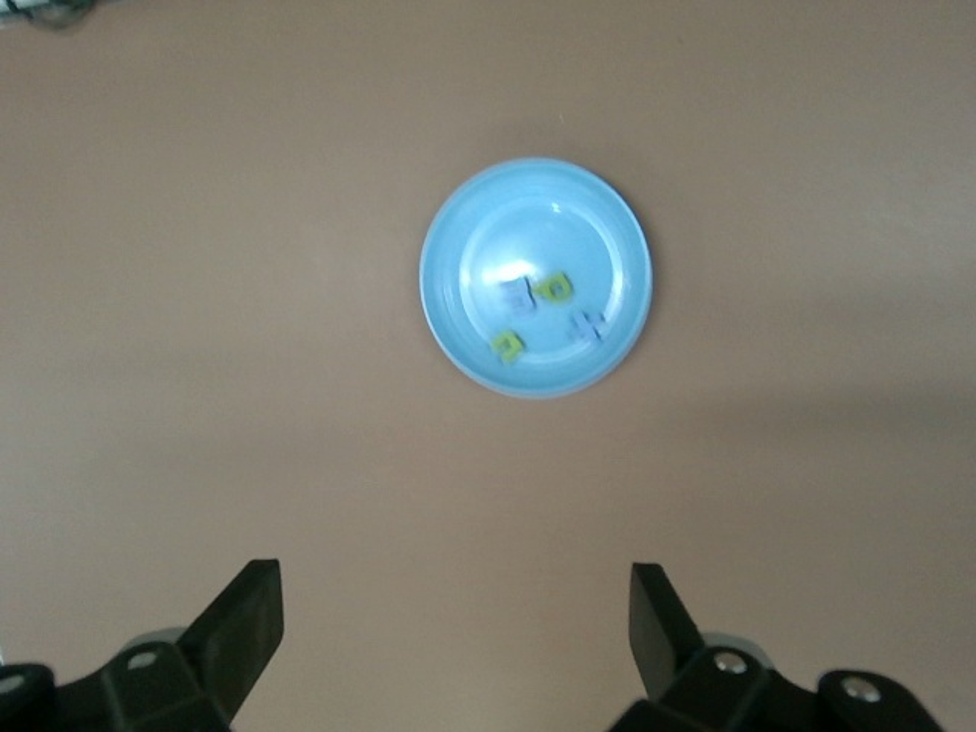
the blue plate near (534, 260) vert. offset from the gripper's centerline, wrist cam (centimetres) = 13.0 up
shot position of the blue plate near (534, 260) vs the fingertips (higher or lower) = higher
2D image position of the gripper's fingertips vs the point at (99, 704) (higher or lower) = higher
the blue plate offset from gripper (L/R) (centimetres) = 4.6 right
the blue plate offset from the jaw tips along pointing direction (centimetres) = 37.2
